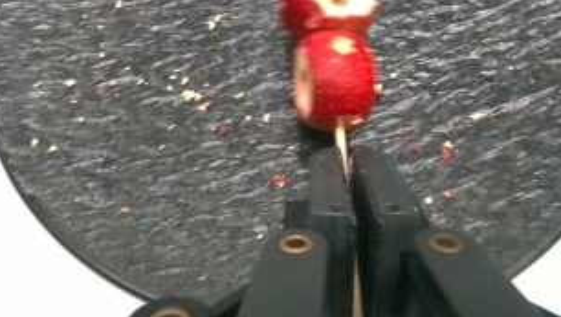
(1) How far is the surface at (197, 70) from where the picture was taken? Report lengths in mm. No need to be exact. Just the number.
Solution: 139
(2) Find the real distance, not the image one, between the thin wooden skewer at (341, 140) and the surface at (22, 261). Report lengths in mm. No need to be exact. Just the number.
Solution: 105
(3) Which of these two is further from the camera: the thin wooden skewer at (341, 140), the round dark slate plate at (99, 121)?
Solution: round dark slate plate
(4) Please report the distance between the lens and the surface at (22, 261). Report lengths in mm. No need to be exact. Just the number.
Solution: 127
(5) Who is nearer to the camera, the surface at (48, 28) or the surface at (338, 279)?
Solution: surface at (338, 279)
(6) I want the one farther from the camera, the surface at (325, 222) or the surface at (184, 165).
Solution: surface at (184, 165)
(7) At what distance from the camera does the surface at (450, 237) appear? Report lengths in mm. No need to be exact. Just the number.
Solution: 69
